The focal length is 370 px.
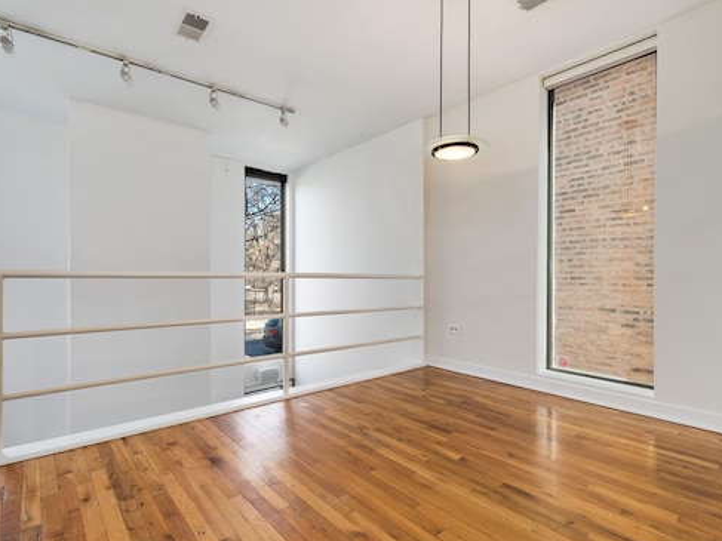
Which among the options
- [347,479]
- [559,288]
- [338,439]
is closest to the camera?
[347,479]

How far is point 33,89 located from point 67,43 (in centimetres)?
90

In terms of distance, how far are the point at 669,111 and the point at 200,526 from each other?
11.0ft

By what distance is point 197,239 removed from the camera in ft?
12.7

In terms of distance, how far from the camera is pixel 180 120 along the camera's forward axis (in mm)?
3694

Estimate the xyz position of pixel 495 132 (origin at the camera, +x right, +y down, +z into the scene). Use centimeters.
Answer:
(117, -120, 330)

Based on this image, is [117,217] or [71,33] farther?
[117,217]

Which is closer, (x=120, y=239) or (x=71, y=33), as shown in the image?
(x=71, y=33)

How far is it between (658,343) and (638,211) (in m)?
0.91

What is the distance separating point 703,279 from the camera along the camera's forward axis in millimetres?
2264

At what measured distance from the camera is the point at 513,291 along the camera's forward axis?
314cm

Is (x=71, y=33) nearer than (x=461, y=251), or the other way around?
(x=71, y=33)

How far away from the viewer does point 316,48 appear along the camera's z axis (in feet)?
8.65

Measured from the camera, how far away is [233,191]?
16.0 ft

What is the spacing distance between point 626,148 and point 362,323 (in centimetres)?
296

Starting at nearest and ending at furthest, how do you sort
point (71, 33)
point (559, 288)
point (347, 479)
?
point (347, 479) → point (71, 33) → point (559, 288)

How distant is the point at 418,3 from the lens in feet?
7.34

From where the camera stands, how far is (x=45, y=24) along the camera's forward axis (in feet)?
7.44

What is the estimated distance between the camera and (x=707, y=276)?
2.25 meters

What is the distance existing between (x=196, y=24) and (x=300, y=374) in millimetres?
4310

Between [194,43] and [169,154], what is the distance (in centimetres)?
147

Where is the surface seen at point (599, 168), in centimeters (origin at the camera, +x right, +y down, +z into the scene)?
(178, -76, 286)

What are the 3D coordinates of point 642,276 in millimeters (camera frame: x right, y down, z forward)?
(1925, 45, 2603)
